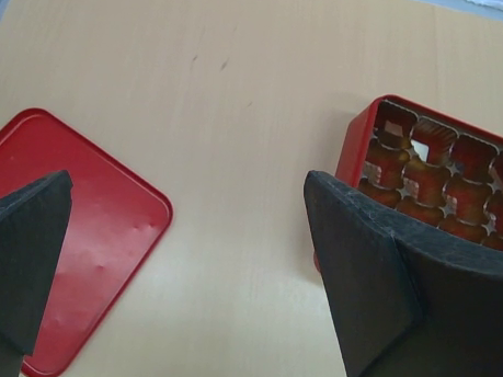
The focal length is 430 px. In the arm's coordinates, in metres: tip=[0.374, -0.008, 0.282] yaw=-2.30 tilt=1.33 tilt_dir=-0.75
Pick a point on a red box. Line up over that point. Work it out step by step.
Red box: at (463, 180)
Where the gripper would land: (165, 273)
Error right in the image ~ 0.293 m
Error up in the image ~ 0.088 m
Image right, in the arm's axes = (cos(yaw), sin(yaw)) = (cos(-2.30), sin(-2.30)) = (-0.666, -0.746)
Image up, in the arm's axes = (-sin(yaw), cos(yaw)) = (0.746, -0.666)
Move = error right * image right + error up * image up = 0.293 * (-0.666, -0.746) + 0.088 * (0.746, -0.666) = (-0.129, -0.277) m
Goal = tip + move = (0.374, -0.008) + (-0.129, -0.277) = (0.245, -0.285) m
Length of the move = sqrt((-0.129)**2 + (-0.277)**2) = 0.306 m
Lined up before moving (within 0.02 m)? 0.306 >= 0.02, so no
